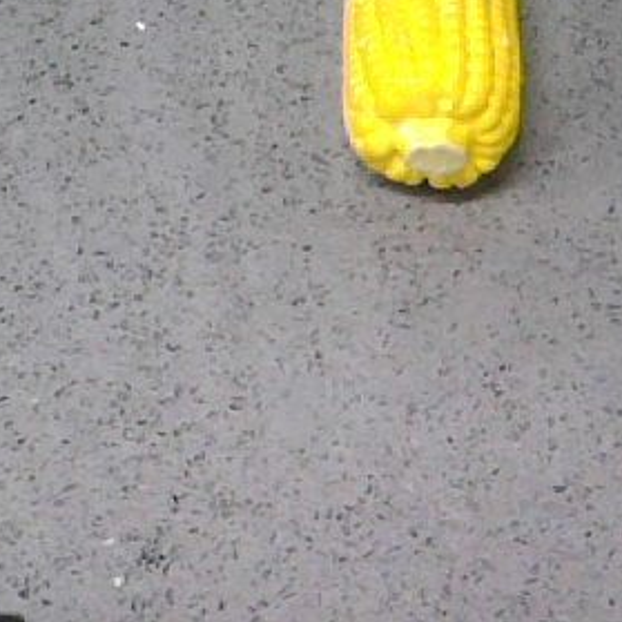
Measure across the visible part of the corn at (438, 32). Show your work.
Actual size ≈ 4.9 cm
Endpoints: (344, 32), (518, 32)
Size in pixels = 518 - 344 = 174 px
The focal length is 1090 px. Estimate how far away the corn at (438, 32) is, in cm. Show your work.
Depth = focal length · actual size / size in pixels = 1090 · 4.9 / 174 = 30.7 cm
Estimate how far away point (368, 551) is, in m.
0.274
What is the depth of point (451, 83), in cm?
29.6
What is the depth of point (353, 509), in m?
0.279
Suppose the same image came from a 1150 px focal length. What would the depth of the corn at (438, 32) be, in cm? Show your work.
Depth = focal length · actual size / size in pixels = 1150 · 4.9 / 174 = 32.4 cm
